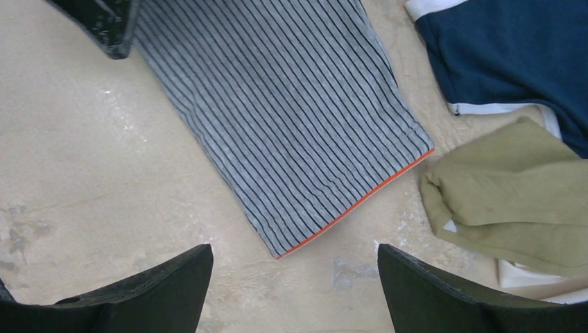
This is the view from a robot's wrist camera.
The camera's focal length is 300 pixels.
(1) Estimate how much forward motion is left before the fingertips come level with the striped cloth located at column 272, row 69. (Unit: millimeters)
Solution: Approximately 151 mm.
(2) Horizontal alignment with the striped cloth requires moving which way, left or right?
Solution: Left.
